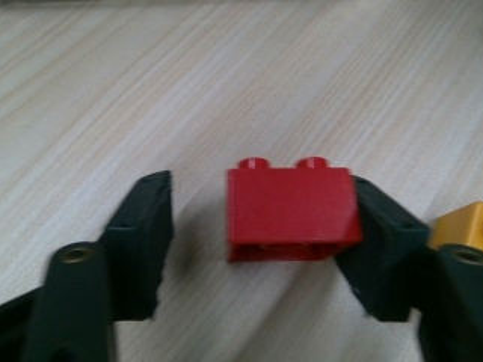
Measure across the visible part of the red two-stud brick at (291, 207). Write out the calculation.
Actual size ≈ 3.1 cm
Edge pixels: (226, 209), (356, 207)
Size in the image = √((356 − 226)² + (209 − 207)²) = 130 px
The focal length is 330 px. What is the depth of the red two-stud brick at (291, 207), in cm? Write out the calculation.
Distance = focal length × actual size ÷ size in the image = 330 × 3.1 ÷ 130 = 7.9 cm
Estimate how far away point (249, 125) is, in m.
0.125
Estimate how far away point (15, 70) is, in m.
0.135
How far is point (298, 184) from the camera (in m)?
0.079
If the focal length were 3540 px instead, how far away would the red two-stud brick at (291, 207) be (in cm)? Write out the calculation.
Distance = focal length × actual size ÷ size in the image = 3540 × 3.1 ÷ 130 = 84.4 cm
